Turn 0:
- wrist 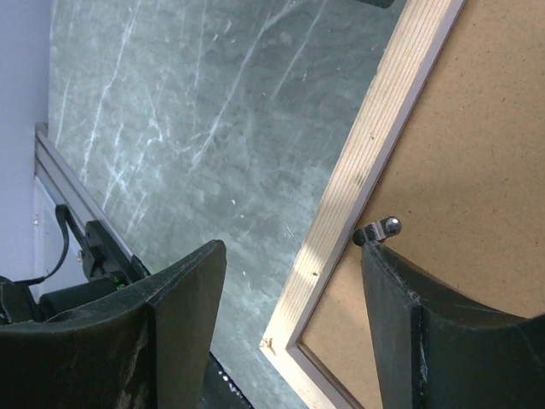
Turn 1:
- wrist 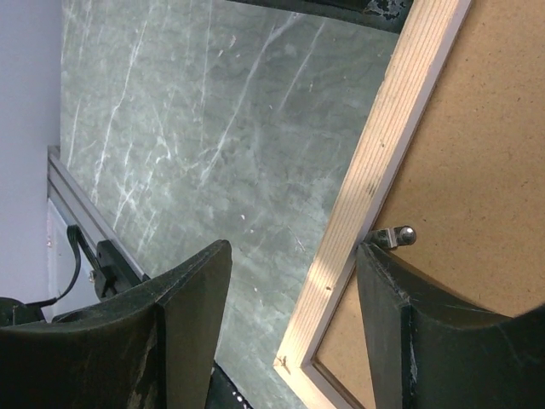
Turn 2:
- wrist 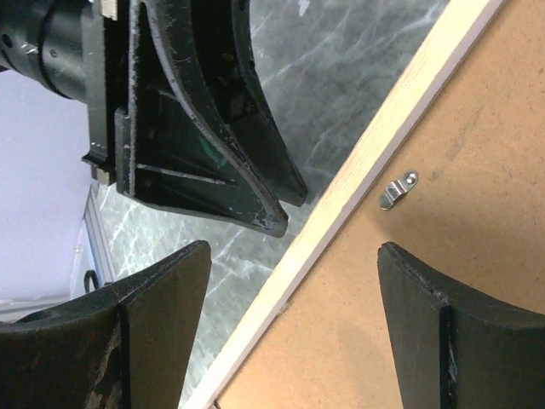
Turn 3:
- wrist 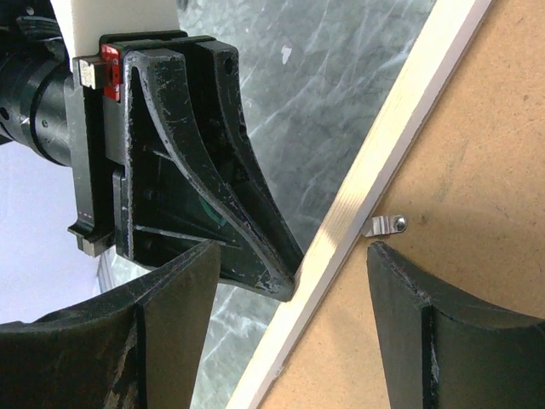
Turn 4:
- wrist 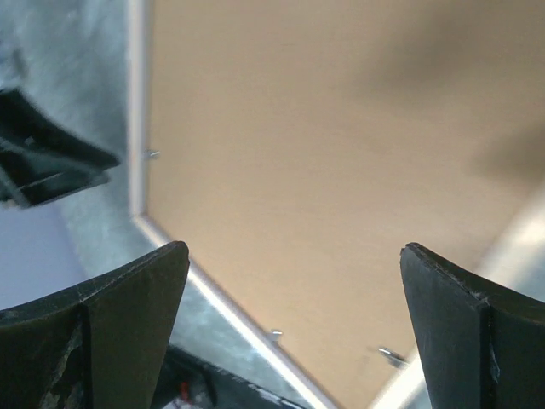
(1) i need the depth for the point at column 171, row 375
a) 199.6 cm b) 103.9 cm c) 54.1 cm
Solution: c
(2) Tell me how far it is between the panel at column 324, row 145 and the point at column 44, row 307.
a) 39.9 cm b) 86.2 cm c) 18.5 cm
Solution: c
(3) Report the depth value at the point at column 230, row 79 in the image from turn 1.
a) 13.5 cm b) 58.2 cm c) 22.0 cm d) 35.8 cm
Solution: c
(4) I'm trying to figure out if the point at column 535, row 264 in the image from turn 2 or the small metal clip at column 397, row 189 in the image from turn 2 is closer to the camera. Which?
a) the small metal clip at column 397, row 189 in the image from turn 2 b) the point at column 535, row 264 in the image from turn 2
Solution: b
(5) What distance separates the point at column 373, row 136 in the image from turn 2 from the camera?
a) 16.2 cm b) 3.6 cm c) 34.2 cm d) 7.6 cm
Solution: a
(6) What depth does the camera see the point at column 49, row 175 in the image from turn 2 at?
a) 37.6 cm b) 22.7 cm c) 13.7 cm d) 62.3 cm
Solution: d
